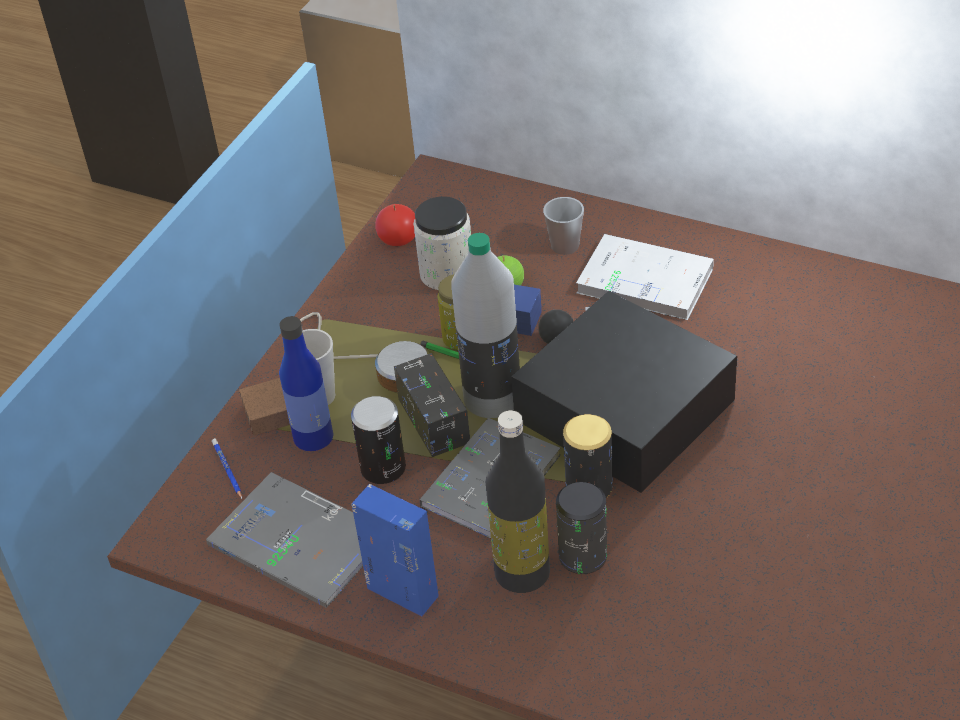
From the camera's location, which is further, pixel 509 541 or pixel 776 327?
pixel 776 327

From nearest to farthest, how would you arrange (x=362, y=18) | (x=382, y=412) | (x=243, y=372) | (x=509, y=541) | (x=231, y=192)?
(x=509, y=541), (x=382, y=412), (x=231, y=192), (x=243, y=372), (x=362, y=18)

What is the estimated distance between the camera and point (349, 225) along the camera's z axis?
3.770 metres

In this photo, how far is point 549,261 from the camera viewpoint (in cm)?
267.6

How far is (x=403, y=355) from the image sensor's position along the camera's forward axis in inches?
98.05

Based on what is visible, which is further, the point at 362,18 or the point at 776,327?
the point at 362,18

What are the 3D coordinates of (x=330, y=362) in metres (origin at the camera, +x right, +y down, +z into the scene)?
(-0.221, 0.004, 2.419)

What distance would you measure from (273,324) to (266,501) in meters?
0.724

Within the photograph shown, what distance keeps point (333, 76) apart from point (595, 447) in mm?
1786

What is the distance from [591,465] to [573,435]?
1.93 inches

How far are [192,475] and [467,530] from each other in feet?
1.389

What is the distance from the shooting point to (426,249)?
101.72 inches

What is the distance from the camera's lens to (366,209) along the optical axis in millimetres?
3807

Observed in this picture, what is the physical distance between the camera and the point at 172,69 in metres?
3.611

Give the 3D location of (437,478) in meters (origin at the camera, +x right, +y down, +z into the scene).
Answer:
(-0.061, 0.169, 2.336)

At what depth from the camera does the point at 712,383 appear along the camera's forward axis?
7.659ft

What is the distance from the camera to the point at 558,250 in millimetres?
2681
